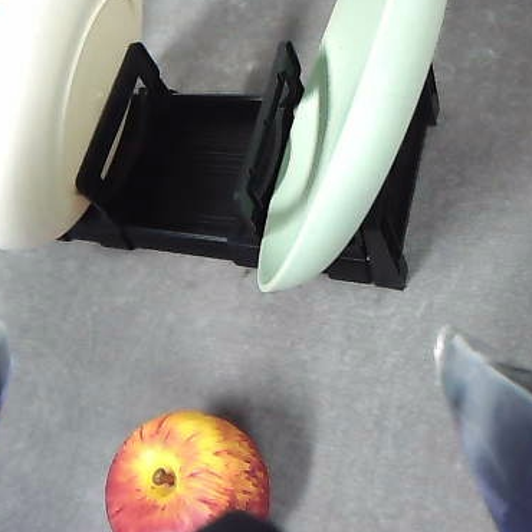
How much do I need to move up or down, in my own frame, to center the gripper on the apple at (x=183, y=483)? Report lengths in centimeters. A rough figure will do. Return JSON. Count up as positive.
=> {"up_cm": -14}
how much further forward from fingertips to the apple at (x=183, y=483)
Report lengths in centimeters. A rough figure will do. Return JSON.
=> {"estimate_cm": 11}
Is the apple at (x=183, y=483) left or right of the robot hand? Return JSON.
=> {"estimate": "left"}
